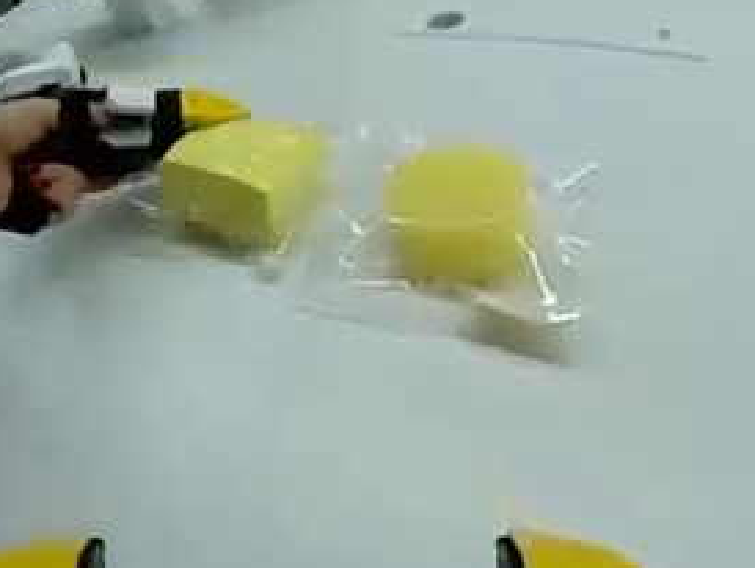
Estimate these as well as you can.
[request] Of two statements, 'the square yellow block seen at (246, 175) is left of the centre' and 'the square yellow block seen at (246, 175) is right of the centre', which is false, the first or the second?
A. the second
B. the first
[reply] A.
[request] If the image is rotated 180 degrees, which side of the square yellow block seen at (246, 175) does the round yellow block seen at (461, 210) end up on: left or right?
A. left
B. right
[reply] A.
